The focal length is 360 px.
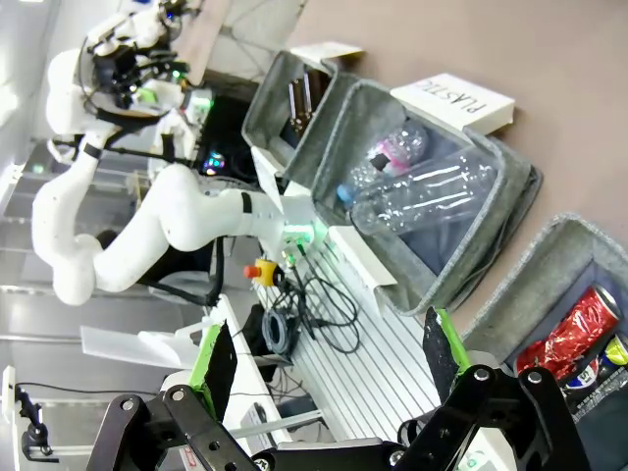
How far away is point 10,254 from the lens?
260.2 cm

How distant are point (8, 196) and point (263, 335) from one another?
4.120 metres

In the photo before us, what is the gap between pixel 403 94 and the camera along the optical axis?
41.2 centimetres

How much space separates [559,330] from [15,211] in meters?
4.585

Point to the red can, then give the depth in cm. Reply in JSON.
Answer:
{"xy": [579, 329], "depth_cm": 27.7}

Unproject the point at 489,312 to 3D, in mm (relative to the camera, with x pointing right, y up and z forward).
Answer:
(172, -69, 320)

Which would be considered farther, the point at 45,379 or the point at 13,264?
the point at 13,264

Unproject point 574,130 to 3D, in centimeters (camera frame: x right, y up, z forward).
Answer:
(29.8, 12.7, 32.1)

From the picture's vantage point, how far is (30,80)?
3.053 meters

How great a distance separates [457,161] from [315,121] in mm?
254

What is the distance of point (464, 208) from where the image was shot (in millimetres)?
418

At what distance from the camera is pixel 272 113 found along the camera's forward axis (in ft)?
2.664

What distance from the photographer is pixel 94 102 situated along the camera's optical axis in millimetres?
527

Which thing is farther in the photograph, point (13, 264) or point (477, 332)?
point (13, 264)

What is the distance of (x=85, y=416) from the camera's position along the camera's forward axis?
2.136 m

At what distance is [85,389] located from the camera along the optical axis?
91.41 inches

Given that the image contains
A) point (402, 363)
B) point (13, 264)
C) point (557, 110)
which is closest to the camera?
point (557, 110)

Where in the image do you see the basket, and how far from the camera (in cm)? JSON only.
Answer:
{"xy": [535, 280], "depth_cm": 32.9}

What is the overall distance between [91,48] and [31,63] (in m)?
4.221
